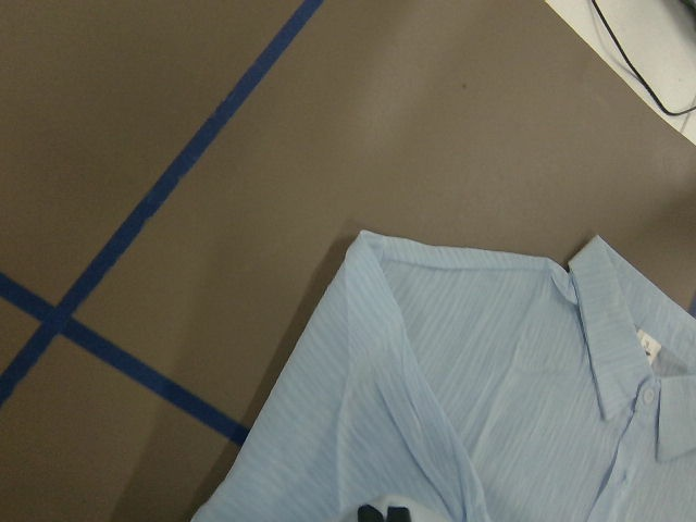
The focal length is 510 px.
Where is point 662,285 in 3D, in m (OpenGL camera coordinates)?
(0.265, -0.018, -0.426)

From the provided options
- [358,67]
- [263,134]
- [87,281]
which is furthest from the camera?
[358,67]

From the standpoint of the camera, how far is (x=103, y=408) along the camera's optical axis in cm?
26.9

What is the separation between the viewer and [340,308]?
32.2cm

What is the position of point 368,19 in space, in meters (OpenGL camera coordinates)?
(0.014, 0.171, -0.353)

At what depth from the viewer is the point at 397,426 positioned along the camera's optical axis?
1.071 ft

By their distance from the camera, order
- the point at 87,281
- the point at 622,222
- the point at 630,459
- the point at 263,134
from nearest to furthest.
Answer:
the point at 87,281, the point at 263,134, the point at 630,459, the point at 622,222

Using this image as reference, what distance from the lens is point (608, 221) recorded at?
0.411 meters

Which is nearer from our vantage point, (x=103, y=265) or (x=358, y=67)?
(x=103, y=265)

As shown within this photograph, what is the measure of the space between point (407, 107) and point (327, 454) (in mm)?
237

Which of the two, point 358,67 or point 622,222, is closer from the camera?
point 358,67

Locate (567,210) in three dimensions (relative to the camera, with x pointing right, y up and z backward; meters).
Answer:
(0.172, 0.042, -0.397)

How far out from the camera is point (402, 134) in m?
0.353

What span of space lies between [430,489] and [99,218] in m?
0.260

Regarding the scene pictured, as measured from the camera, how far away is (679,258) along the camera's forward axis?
436 mm

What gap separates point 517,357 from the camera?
365 millimetres

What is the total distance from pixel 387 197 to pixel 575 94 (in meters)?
0.198

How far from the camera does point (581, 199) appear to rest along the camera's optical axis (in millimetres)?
404

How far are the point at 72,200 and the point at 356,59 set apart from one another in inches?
7.91

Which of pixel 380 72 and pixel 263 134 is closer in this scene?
pixel 263 134

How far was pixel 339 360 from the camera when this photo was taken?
0.317 m

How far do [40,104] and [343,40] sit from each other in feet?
0.622

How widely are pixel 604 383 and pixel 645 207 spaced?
0.508ft
